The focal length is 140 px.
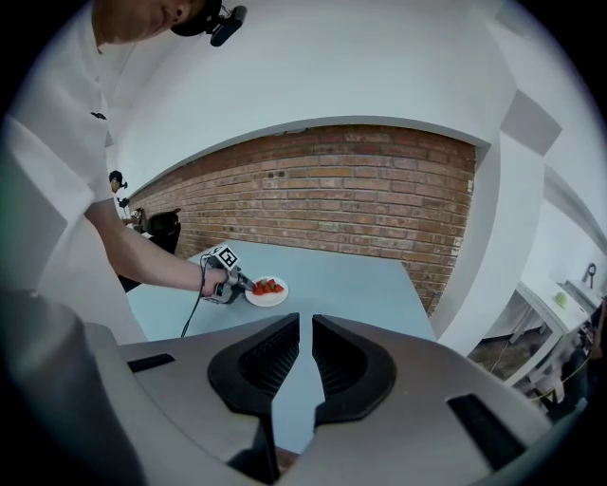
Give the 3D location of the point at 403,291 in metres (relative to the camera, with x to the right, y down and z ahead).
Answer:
(0.373, 0.187, 0.479)

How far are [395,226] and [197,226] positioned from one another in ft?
5.060

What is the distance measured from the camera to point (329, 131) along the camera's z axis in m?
0.609

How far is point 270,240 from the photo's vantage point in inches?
36.64

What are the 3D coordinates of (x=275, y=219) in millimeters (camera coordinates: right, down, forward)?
(-193, -146, 870)

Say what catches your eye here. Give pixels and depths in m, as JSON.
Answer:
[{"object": "plate", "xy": [267, 296], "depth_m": 0.472}]

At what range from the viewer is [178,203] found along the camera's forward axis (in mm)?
1149

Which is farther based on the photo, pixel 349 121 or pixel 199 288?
pixel 349 121

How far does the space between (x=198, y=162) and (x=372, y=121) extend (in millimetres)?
1240

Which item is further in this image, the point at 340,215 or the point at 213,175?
the point at 213,175

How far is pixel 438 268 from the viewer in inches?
25.56

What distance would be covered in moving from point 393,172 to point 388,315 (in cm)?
62.2

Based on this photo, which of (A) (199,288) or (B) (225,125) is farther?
(B) (225,125)

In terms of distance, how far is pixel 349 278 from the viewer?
1.911 feet

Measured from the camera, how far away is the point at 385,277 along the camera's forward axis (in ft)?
1.872

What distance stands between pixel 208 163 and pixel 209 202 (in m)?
0.304

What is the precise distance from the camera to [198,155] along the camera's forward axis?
31.10 inches

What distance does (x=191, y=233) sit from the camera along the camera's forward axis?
3.974 ft
